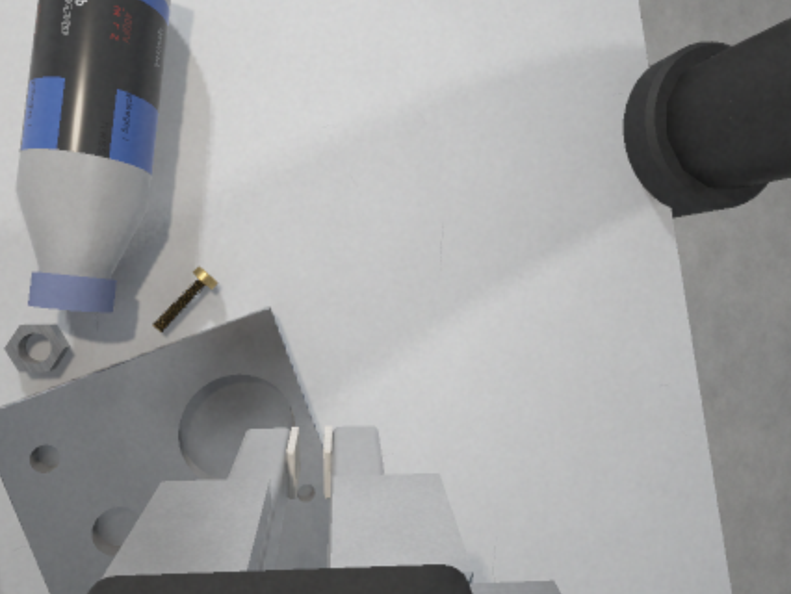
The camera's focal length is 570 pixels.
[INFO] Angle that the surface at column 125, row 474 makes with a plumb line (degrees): 90
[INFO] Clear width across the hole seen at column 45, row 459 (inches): 0.4
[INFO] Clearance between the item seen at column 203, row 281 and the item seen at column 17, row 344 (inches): 1.4
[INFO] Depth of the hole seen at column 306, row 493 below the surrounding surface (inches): 0.3
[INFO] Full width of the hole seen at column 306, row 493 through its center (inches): 0.3
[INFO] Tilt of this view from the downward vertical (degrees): 17
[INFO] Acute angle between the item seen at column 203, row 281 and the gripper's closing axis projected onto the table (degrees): 47
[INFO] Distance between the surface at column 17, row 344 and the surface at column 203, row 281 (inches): 3.0
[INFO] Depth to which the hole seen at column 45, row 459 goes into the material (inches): 0.4
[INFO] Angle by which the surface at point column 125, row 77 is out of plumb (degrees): 54
